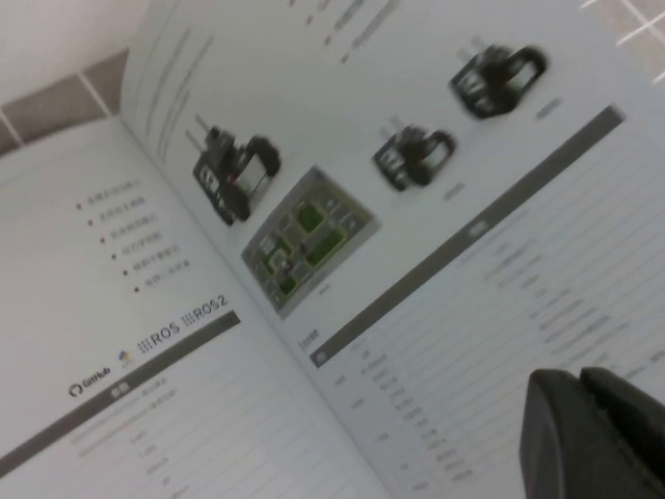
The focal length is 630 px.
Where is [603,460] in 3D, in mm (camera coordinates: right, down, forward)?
(35, 26, 80)

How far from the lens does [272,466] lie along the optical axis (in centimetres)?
30.7

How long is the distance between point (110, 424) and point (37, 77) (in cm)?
18.3

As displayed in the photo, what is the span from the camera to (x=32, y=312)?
0.314m

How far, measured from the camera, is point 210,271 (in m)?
0.336

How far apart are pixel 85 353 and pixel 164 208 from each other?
0.087 m

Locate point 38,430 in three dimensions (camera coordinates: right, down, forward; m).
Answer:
(-0.135, 0.081, 0.294)

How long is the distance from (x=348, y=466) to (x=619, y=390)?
235 millimetres

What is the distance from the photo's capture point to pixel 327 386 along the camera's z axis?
315mm

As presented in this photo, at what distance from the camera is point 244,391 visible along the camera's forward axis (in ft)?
1.040

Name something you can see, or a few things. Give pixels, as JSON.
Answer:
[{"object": "page", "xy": [468, 208]}]

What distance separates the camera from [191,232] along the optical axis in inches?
13.49

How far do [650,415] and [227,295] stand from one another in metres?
0.262

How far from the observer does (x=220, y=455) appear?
304 mm

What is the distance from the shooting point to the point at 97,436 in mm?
297
